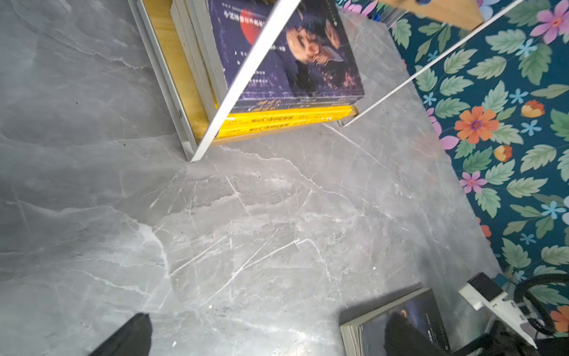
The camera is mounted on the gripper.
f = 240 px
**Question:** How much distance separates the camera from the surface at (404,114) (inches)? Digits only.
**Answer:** 24.1

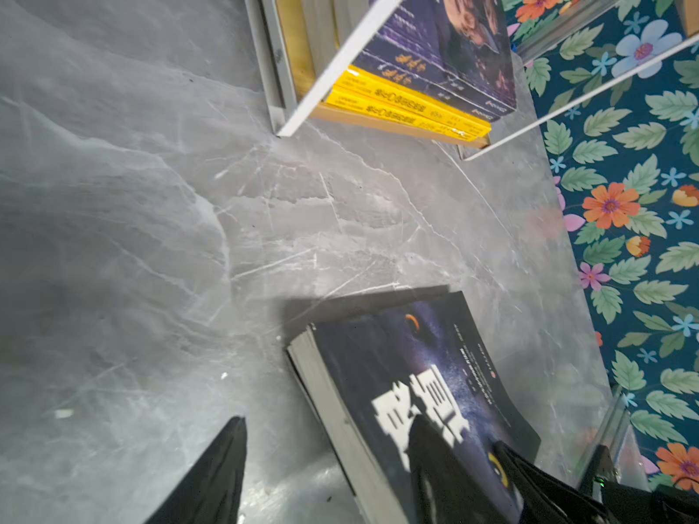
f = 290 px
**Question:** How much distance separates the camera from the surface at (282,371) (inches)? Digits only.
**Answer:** 7.5

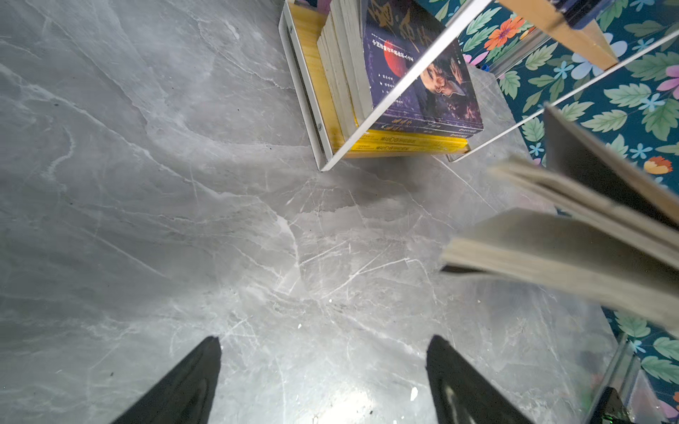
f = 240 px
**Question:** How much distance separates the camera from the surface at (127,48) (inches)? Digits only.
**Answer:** 8.9

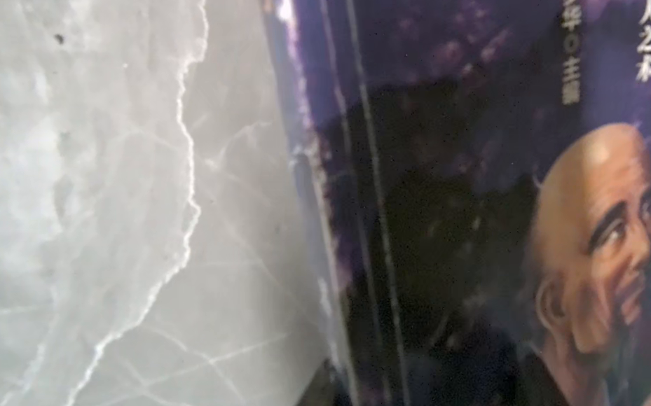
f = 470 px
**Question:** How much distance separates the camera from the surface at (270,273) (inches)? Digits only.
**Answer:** 6.0

